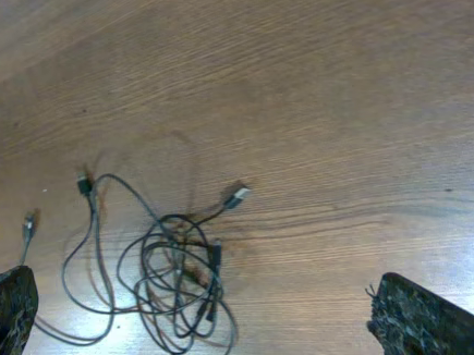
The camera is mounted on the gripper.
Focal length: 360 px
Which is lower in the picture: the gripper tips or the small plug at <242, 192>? the gripper tips
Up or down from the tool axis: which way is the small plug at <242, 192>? down
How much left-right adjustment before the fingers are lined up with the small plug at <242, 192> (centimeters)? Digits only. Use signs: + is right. 3.3
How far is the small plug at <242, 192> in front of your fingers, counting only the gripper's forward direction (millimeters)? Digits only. 253
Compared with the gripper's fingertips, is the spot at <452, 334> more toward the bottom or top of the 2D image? bottom
